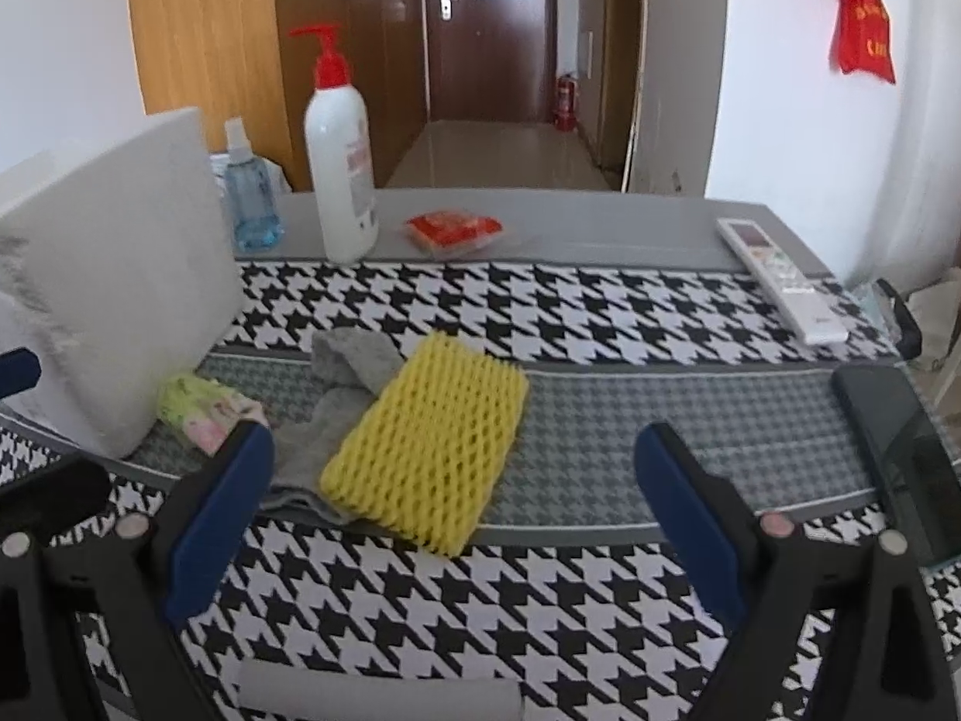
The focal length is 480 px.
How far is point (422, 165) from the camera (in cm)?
285.4
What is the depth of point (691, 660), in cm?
13.2
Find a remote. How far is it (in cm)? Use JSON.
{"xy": [790, 289], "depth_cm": 31.3}
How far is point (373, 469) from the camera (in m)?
0.20
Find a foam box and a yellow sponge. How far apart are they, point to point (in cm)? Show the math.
Foam box: at (92, 258), depth ≈ 19.4 cm
Yellow sponge: at (419, 464), depth ≈ 20.6 cm
Difference across the image ≈ 19.7 cm
Depth difference = 20.6 - 19.4 = 1.2 cm
Straight-line distance = √(difference across the image² + depth difference²) = √(19.7² + 1.2²) = 19.7 cm
